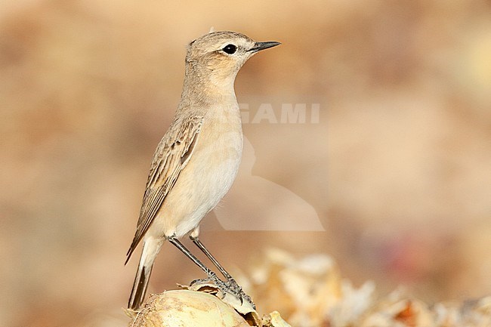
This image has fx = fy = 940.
Query: Report the depth value at the bird at (195, 158). No need to be exact.
Result: 0.49 m
Query: I want the one farther from the camera, the spot at pixel (115, 202) or the spot at pixel (149, 208).
Result: the spot at pixel (115, 202)
Query: If I'm looking through this camera, how far away is the spot at pixel (283, 36)? No need to be exact.
Result: 0.62 m
Query: Find the depth of the spot at pixel (257, 251). No need to be exact.
Result: 0.62 m
